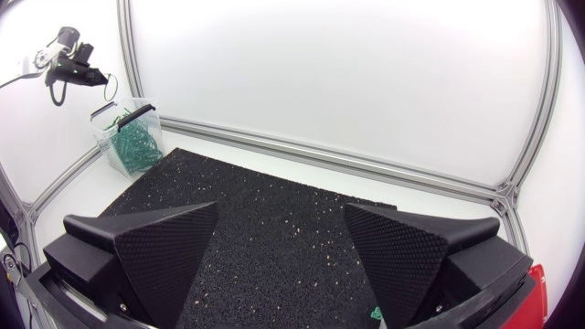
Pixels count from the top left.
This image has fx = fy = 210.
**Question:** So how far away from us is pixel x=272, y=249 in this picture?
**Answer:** 31.2 cm

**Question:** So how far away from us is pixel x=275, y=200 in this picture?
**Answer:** 39.9 cm

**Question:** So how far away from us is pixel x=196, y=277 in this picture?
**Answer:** 26.2 cm

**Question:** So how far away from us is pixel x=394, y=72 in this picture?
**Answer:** 35.2 cm

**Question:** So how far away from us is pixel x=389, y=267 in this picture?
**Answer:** 6.1 cm

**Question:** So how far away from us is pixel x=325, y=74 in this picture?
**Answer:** 41.8 cm

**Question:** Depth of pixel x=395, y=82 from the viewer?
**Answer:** 36.3 cm

